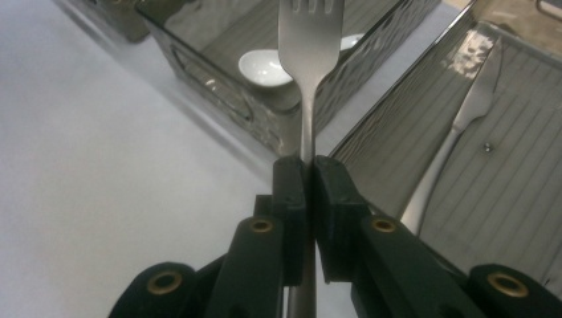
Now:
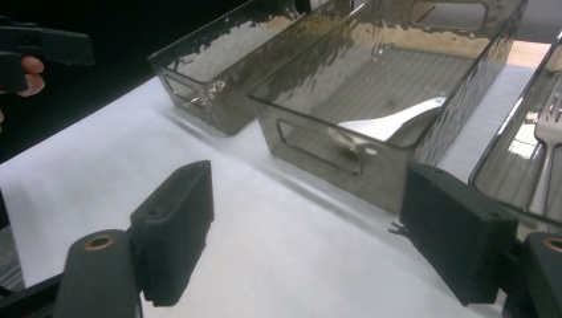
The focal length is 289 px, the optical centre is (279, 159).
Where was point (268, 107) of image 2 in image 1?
[159, 30]
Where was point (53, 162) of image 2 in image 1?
out of view
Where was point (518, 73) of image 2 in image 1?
[448, 16]
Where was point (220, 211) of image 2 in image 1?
[114, 136]
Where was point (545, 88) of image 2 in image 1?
[462, 40]
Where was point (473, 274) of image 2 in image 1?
on the gripper
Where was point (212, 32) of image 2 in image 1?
out of view
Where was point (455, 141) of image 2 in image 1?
[362, 87]
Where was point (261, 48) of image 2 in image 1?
out of view
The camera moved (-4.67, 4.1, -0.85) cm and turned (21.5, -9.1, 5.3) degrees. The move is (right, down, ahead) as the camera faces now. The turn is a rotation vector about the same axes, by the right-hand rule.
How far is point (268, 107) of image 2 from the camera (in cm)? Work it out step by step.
Match in image 1: (159, 30)
Lens distortion: small
Corrected for the turn = (159, 30) rotated by (-21.5, 9.1, -5.3) degrees = (212, 157)
Parallax in x = 212 - 268 = -56 px
Pixels from centre = 212 - 279 = -67 px
Depth = (focal length * move right - pixels from centre * move ahead) / parallax = (289 * (-4.67) - (-67) * (-0.85)) / (-56) = (-1349.63 - 56.95) / (-56) = -1406.58 / (-56) = 25.1 cm
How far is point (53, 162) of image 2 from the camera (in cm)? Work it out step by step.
Match in image 1: out of view, so can't triangulate
Estimated depth: about 39.7 cm
